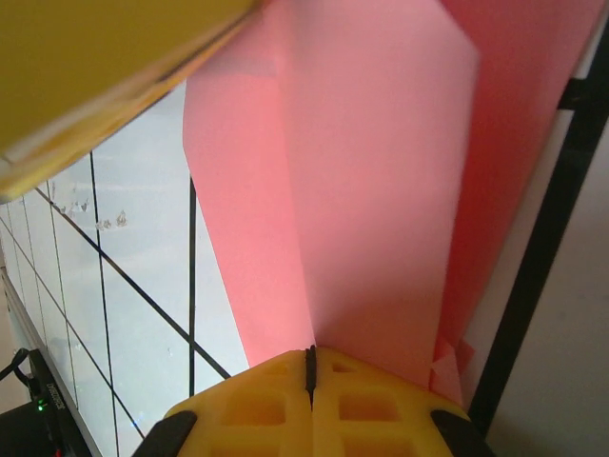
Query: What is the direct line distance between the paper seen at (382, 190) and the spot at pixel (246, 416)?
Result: 50 millimeters
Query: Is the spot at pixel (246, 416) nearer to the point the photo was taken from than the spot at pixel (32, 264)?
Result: Yep
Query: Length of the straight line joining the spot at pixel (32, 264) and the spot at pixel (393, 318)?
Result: 415 millimeters
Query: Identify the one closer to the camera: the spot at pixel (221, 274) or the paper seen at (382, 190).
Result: The paper seen at (382, 190)
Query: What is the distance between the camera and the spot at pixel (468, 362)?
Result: 67 millimeters
